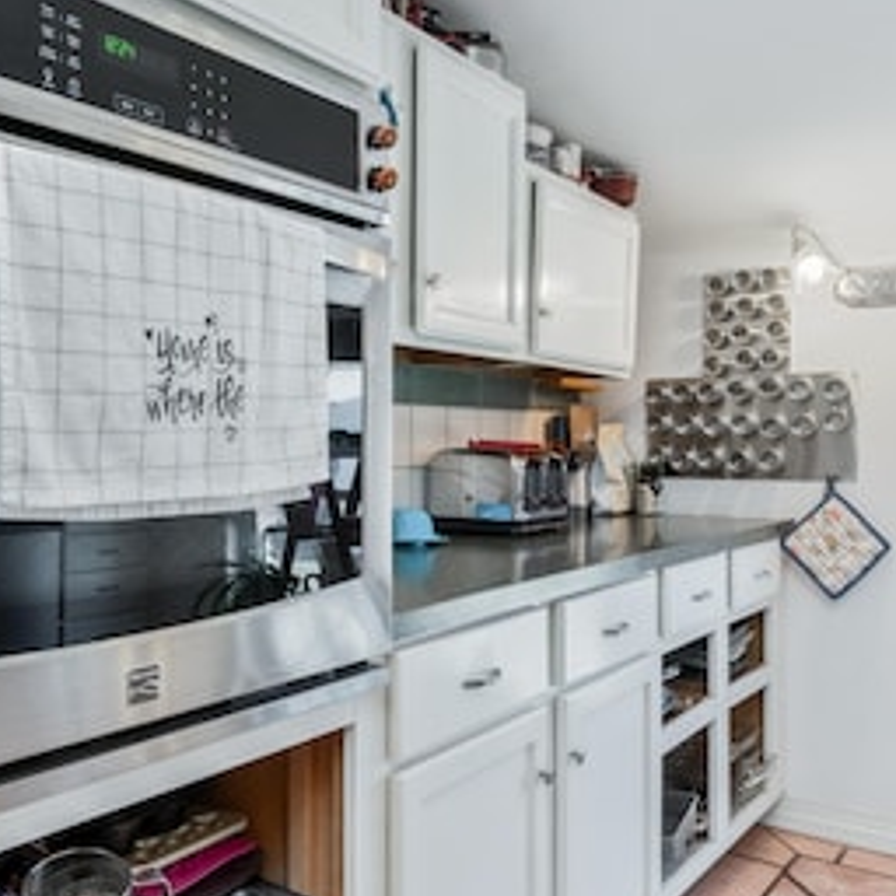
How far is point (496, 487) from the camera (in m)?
2.434
